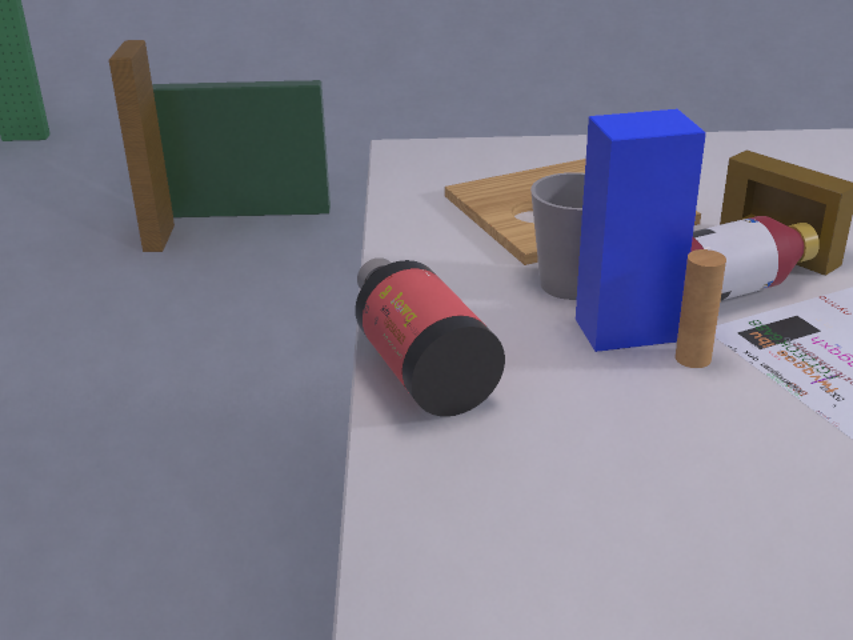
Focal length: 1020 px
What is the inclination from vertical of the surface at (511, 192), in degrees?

90

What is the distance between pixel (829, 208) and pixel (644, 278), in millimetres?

194

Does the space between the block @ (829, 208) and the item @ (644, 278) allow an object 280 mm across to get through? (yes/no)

No.

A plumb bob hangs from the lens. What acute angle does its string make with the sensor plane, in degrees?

31

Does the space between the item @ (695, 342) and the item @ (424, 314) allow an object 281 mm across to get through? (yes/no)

No.

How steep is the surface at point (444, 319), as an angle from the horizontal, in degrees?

5

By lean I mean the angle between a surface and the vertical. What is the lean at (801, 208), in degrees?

0

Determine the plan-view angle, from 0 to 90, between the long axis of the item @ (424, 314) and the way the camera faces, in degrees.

24

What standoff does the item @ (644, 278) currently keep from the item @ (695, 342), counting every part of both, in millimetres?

9

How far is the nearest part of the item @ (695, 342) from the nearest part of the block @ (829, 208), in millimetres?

163

